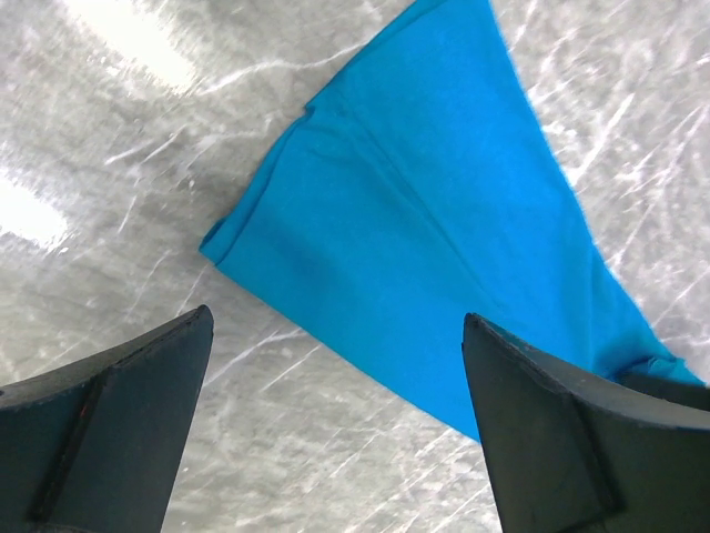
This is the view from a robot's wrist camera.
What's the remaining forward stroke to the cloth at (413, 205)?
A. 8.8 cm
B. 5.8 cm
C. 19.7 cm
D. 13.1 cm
D

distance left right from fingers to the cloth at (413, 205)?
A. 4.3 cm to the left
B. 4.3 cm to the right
B

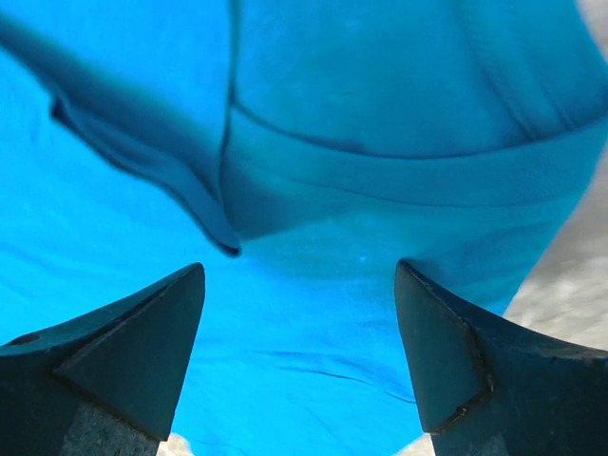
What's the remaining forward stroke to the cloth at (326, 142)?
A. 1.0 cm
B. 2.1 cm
B

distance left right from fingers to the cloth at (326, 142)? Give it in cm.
1.0 cm to the right

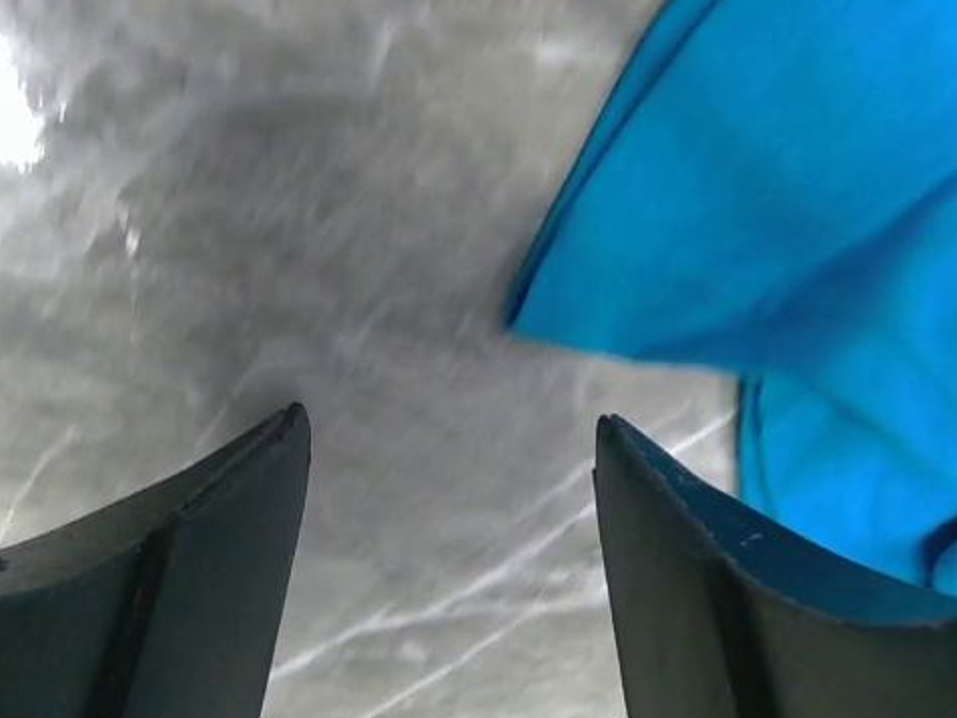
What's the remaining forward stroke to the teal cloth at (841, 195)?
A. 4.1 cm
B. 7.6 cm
A

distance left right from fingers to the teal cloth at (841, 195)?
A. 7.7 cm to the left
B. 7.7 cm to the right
B

